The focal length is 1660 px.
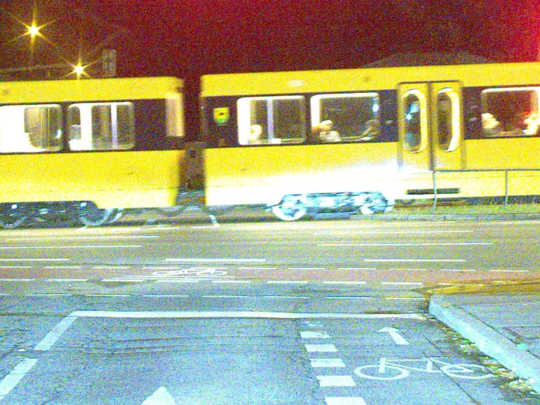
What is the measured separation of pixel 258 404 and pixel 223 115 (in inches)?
1112

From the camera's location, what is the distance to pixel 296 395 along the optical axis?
10579mm

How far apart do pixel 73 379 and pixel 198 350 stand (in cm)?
167

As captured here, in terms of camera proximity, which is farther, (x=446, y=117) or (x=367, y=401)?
(x=446, y=117)

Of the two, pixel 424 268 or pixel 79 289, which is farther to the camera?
pixel 424 268

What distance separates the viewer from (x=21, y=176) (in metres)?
38.5

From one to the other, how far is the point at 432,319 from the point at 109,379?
16.3 feet

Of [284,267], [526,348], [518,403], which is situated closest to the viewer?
[518,403]

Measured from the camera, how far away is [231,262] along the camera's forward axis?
2412cm

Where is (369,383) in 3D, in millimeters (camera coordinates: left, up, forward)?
(-666, -1201, 11088)

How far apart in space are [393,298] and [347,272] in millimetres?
3951

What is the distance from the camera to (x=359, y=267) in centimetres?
2326

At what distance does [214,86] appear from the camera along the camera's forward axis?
3809cm

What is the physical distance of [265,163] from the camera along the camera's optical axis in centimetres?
3799

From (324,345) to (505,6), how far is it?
51205 millimetres

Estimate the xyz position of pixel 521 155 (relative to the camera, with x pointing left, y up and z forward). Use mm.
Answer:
(-5658, 1055, 37531)

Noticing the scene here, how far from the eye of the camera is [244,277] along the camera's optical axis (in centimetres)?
2107

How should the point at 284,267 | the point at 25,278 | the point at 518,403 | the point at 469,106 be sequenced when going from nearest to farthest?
the point at 518,403
the point at 25,278
the point at 284,267
the point at 469,106

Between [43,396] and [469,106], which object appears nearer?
[43,396]

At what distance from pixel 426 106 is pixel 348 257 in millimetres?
13090

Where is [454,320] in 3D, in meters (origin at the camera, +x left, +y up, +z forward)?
(-1.69, -1.08, 15.31)

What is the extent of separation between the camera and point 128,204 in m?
38.3

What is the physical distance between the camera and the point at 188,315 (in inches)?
633
